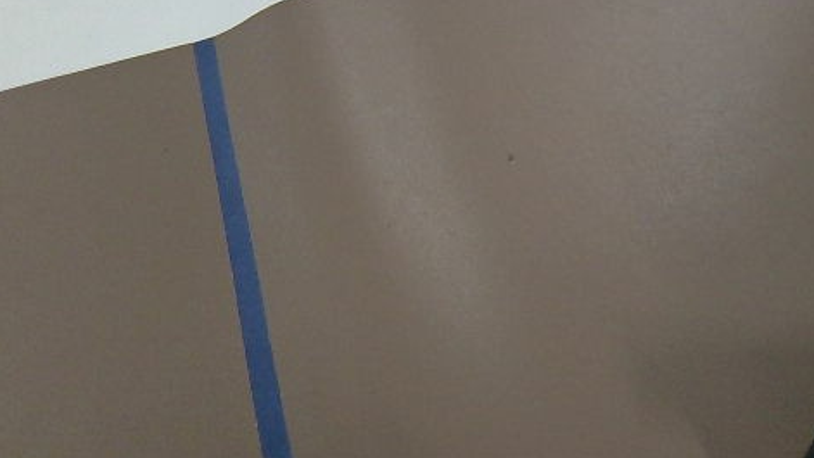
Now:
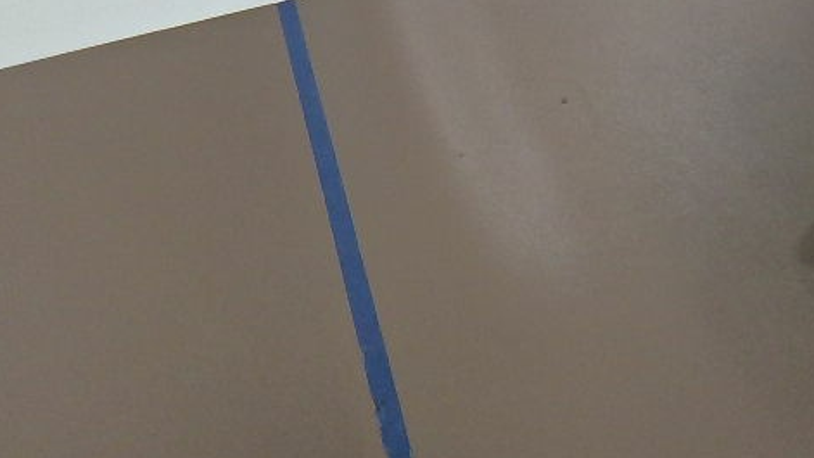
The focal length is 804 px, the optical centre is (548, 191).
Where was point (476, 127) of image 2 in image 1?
[409, 189]
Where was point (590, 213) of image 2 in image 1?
[535, 293]
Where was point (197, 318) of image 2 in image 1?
[80, 424]
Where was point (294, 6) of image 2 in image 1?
[213, 46]
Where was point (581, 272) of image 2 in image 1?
[523, 365]
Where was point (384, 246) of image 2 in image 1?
[298, 334]
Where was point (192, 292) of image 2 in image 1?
[76, 392]
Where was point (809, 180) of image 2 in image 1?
[787, 252]
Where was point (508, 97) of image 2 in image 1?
[448, 153]
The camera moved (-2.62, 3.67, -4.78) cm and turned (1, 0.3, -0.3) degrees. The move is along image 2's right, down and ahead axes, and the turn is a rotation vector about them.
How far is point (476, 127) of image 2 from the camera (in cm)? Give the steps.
Match in image 1: (409, 189)
Lens distortion: small
With the camera's turn undone = (409, 189) rotated by (-1, -0.3, 0.3) degrees = (405, 202)
Disparity in y = 202 − 127 = 75 px
Pixels from centre = 202 − 191 = 11 px
Depth = (focal length × move down − pixels from centre × move ahead) / disparity = (804 × 3.67 − 11 × (-4.78)) / 75 = (2950.68 − (-52.58)) / 75 = 3003.26 / 75 = 40.0 cm
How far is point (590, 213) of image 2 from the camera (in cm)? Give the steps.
Match in image 1: (535, 293)
Lens distortion: small
With the camera's turn undone = (535, 293) rotated by (-1, -0.3, 0.3) degrees = (530, 307)
Disparity in y = 307 − 213 = 94 px
Pixels from centre = 307 − 191 = 116 px
Depth = (focal length × move down − pixels from centre × move ahead) / disparity = (804 × 3.67 − 116 × (-4.78)) / 94 = (2950.68 − (-554.48)) / 94 = 3505.16 / 94 = 37.3 cm
